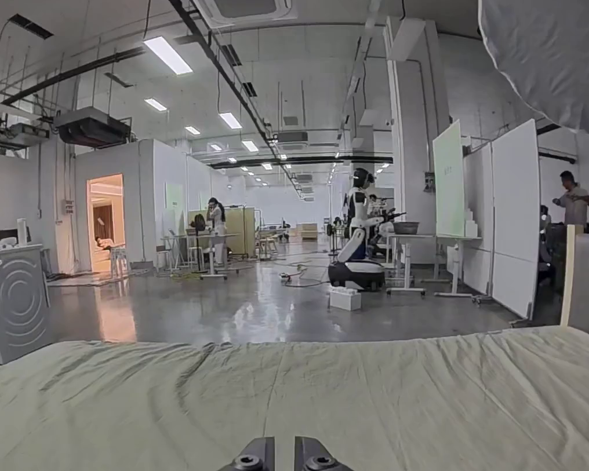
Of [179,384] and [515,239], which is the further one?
[515,239]

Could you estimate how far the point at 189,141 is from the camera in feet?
26.39

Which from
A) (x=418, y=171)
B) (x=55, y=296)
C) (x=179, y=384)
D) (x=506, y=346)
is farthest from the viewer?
(x=418, y=171)

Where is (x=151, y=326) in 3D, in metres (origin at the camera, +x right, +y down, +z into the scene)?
(-1.399, 0.851, 2.931)

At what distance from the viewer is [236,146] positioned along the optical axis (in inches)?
313.57

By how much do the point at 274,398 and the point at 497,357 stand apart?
0.64 m

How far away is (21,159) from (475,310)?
8964 millimetres

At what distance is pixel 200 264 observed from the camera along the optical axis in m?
6.12

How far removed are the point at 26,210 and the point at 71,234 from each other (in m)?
1.28

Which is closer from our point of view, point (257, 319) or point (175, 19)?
point (257, 319)

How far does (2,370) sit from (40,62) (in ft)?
23.45

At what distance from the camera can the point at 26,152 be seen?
6.04m

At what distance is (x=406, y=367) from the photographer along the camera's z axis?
29.92 inches

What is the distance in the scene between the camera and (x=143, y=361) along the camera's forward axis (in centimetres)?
82.3

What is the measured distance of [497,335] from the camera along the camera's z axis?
94.2cm

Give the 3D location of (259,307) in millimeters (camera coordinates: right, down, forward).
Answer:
(-387, 787, 3557)

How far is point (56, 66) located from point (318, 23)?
5.28 metres

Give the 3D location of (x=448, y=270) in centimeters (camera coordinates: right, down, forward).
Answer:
(247.1, 48.4, 493.2)

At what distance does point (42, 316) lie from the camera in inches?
81.92

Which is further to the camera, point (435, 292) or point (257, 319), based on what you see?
point (435, 292)

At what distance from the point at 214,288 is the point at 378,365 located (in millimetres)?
4122

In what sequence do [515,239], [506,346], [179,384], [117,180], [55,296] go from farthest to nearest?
[117,180] > [55,296] > [515,239] > [506,346] > [179,384]

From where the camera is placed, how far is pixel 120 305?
385.7cm
